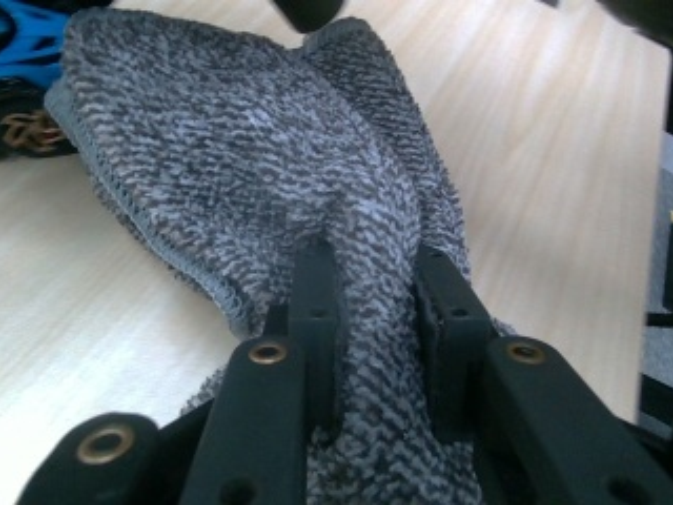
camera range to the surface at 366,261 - 9cm
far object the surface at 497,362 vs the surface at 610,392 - The surface at 610,392
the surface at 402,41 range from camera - 22cm
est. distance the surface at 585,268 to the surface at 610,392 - 5cm
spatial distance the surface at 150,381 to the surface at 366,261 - 7cm
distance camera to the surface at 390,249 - 9cm
